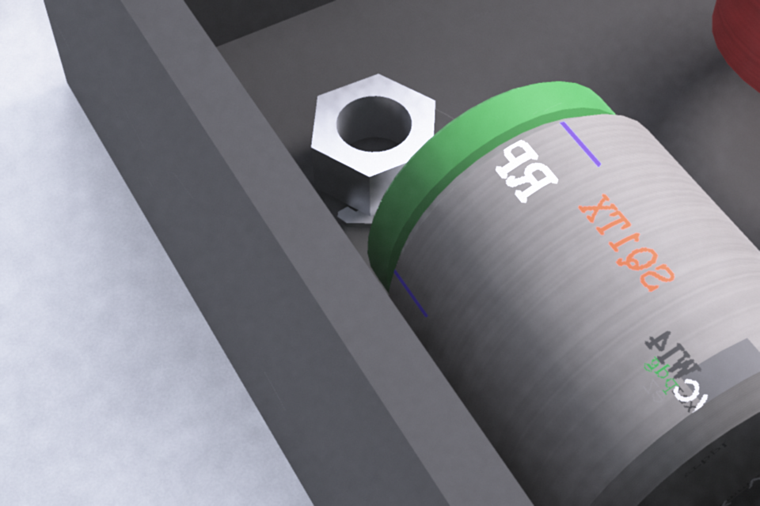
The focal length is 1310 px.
(1) Please estimate how far the jar @ (580, 301) lies from the point at (511, 96). [millimeters] Roughly is fine.
Solution: 66 mm
(2) Range to the nut @ (362, 120)? [millimeters] Roughly is fine.
Solution: 437 mm
(3) Depth estimate for the jar @ (580, 301), please. [millimeters] Roughly is fine.
Solution: 305 mm
(4) Let me know the depth of the point at (366, 205). [millimeters] Roughly is fine.
Solution: 421 mm
